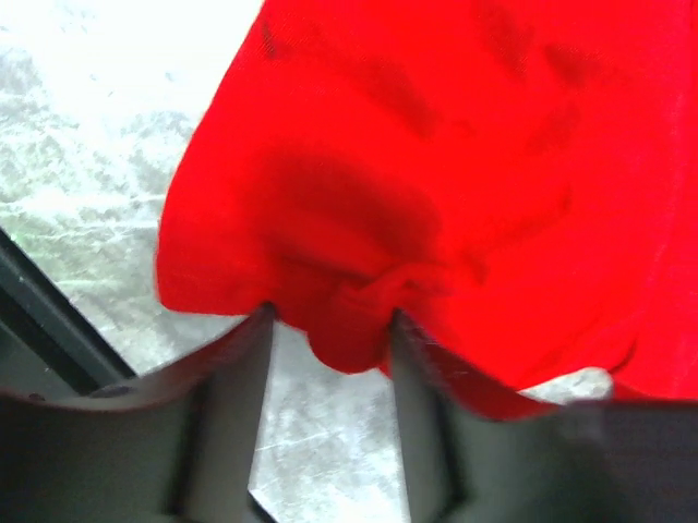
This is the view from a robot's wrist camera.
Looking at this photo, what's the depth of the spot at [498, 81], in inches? 4.4
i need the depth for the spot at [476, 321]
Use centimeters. 14.9
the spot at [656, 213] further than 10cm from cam yes
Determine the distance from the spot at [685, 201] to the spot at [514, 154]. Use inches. 2.2
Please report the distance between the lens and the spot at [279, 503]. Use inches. 8.2
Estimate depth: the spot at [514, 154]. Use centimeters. 12.2
